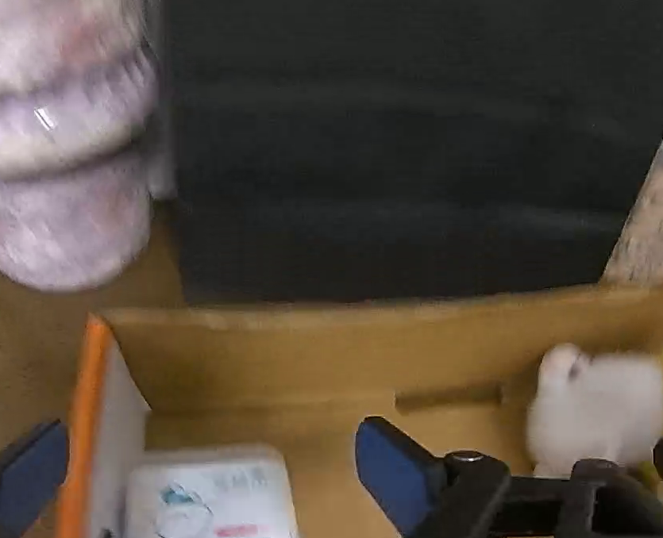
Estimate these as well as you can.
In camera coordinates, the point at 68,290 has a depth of 0.322m.
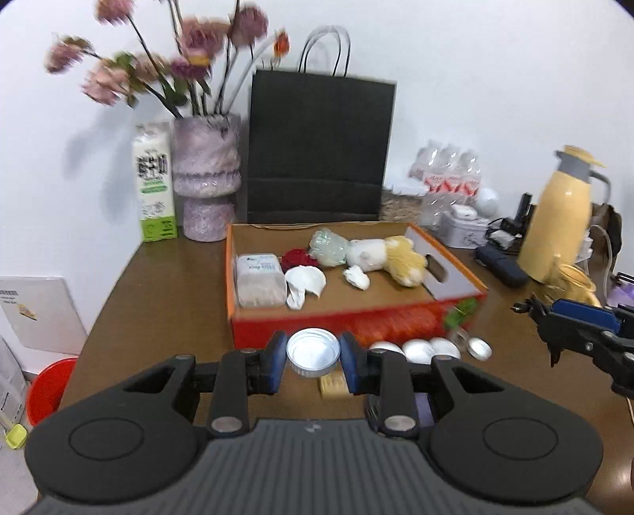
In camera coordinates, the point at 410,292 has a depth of 0.455m.
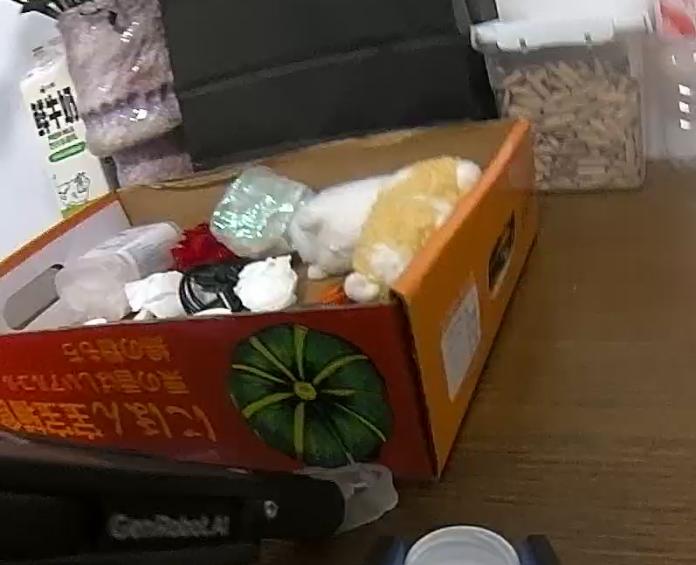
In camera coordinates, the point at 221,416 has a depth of 0.230m.
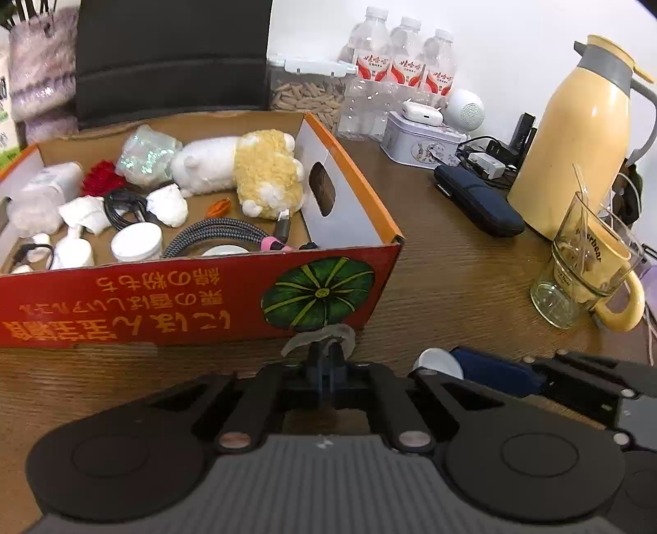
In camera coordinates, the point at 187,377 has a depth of 0.149m.
